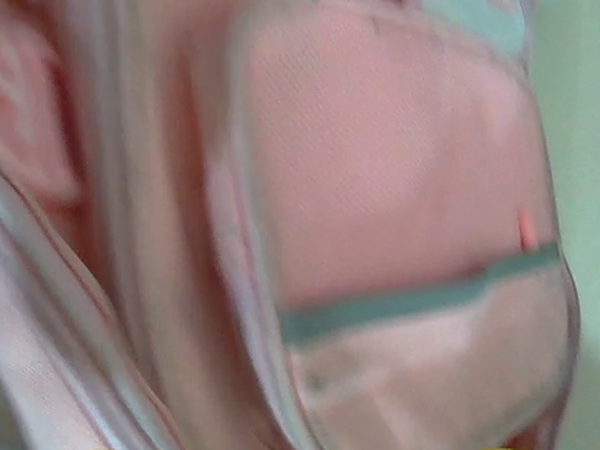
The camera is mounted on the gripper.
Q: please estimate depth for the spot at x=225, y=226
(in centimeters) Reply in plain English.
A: Looking through the camera, the spot at x=225, y=226 is about 14.0 centimeters away.
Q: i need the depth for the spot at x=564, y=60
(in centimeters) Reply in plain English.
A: Along the camera's viewing axis, the spot at x=564, y=60 is 63.8 centimeters out.
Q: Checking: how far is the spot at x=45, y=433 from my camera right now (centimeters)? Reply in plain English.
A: Along the camera's viewing axis, the spot at x=45, y=433 is 12.4 centimeters out.
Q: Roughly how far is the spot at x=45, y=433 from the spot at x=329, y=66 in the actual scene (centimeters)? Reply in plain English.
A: The real-world distance between the spot at x=45, y=433 and the spot at x=329, y=66 is approximately 12.0 centimeters.
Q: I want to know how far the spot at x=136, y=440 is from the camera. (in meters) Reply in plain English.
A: The spot at x=136, y=440 sits 0.116 meters from the camera.
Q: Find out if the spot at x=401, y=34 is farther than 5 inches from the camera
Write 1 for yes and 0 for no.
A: 1
